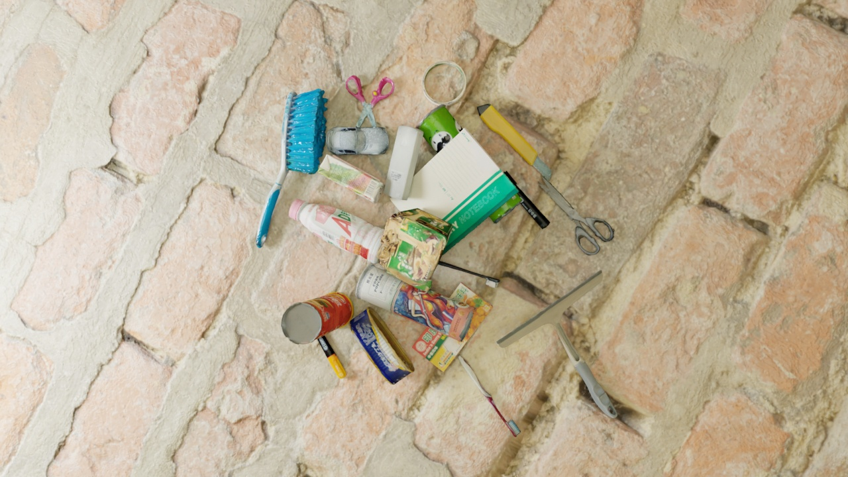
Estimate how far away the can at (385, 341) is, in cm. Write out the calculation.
Opposite edges: (358, 314), (403, 377)
Actual size across the line of sight ≈ 14.6 cm
Apparent size = √((403 - 358)² + (377 - 314)²) = 77 px
Focal length ≈ 610 px
Depth = focal length × actual size / apparent size = 610 × 14.6 / 77 = 115.7 cm
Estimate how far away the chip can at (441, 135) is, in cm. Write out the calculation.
Opposite edges: (428, 114), (508, 213)
Actual size across the line of sight ≈ 23.8 cm
Apparent size = √((508 - 428)² + (213 - 114)²) = 127 px
Depth = focal length × actual size / apparent size = 610 × 23.8 / 127 = 114.3 cm
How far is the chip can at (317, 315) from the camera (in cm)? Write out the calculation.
Opposite edges: (281, 329), (352, 306)
Actual size across the line of sight ≈ 13.2 cm
Apparent size = √((352 - 281)² + (329 - 306)²) = 75 px
Depth = focal length × actual size / apparent size = 610 × 13.2 / 75 = 107.4 cm
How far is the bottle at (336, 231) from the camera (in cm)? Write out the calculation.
Opposite edges: (290, 206), (379, 246)
Actual size across the line of sight ≈ 18.6 cm
Apparent size = √((379 - 290)² + (246 - 206)²) = 98 px
Depth = focal length × actual size / apparent size = 610 × 18.6 / 98 = 115.8 cm
